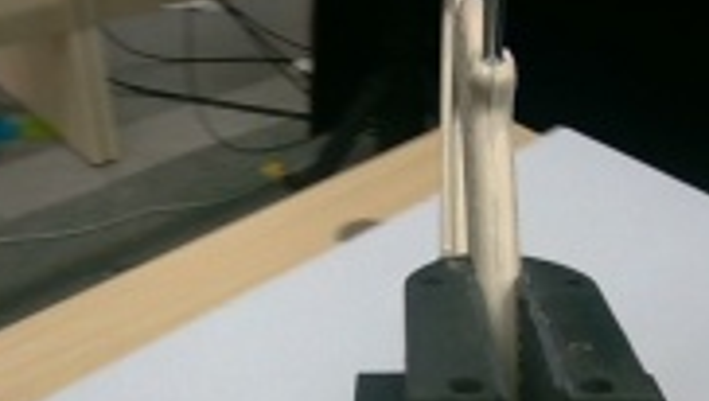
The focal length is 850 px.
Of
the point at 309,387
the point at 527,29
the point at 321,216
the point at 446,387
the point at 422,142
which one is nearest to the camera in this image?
the point at 446,387

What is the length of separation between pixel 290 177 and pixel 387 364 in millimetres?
1354

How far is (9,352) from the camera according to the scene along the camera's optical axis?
559mm

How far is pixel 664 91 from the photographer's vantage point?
1.133 m

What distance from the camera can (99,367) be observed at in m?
0.546

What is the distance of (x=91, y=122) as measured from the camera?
177.3 centimetres

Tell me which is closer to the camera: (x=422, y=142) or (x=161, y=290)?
(x=161, y=290)

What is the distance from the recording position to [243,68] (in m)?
2.287

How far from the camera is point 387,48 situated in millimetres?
1553

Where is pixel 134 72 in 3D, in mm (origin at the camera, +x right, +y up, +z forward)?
(-556, 324, 2234)

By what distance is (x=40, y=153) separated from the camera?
1968 mm

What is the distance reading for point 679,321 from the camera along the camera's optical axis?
571mm

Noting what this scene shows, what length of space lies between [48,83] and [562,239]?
1438 mm

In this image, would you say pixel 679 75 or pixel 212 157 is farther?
pixel 212 157

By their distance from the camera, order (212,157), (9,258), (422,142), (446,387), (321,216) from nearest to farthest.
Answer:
(446,387) < (321,216) < (422,142) < (9,258) < (212,157)

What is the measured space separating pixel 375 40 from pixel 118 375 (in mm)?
1127

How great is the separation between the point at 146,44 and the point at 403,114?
0.949 metres

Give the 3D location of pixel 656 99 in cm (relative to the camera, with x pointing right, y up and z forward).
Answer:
(41.7, 13.9, 114.6)

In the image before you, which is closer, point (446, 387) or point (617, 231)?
point (446, 387)

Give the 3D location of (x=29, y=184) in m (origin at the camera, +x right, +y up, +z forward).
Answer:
(-0.693, 0.030, 1.873)

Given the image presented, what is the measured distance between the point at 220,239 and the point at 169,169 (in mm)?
1313

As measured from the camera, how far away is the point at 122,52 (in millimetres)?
2235

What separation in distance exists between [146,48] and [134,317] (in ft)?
5.888
